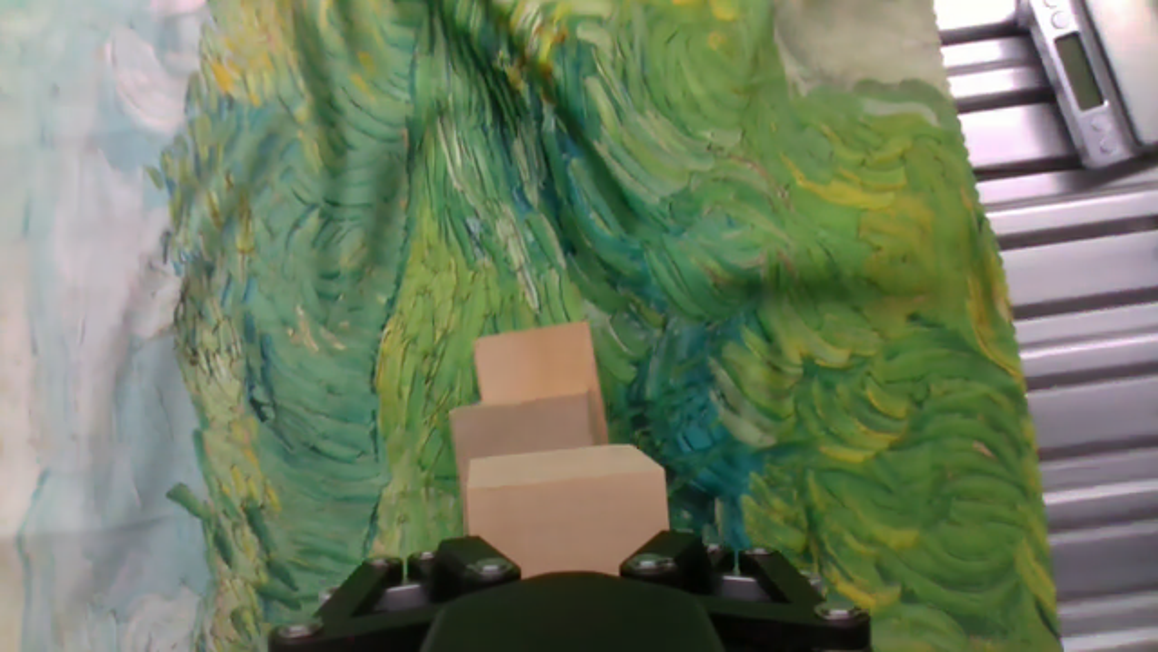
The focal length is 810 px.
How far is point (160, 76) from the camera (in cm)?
46.6
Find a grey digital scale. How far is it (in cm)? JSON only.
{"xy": [1095, 35], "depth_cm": 43.4}
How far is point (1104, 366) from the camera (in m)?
0.444
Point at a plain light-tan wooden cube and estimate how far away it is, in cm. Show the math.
Location: (532, 363)
Opposite edges: (481, 398), (598, 381)
Apparent size = sqrt((598 - 481)^2 + (398 - 381)^2) = 118 px
True size ≈ 5.6 cm
Distance = focal length * true size / apparent size = 810 * 5.6 / 118 = 38.4 cm
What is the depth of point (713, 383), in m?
0.444
